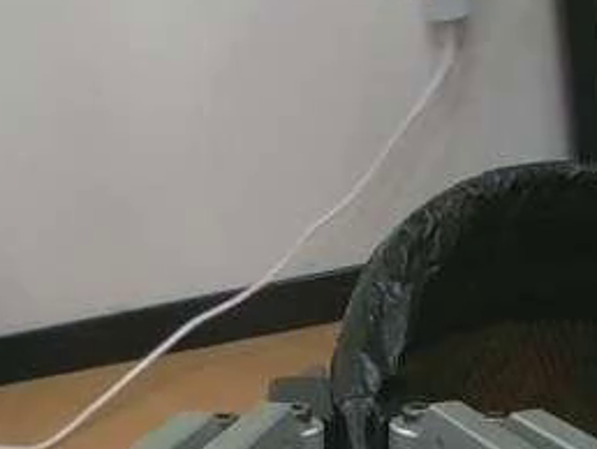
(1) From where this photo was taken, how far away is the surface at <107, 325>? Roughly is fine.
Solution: Approximately 1019 mm.
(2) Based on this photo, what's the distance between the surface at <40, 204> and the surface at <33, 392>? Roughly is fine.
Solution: Approximately 209 mm.
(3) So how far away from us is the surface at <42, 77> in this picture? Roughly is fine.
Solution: Approximately 923 mm.
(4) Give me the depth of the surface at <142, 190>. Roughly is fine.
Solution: Approximately 974 mm.
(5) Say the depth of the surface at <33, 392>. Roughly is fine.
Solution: Approximately 1009 mm.
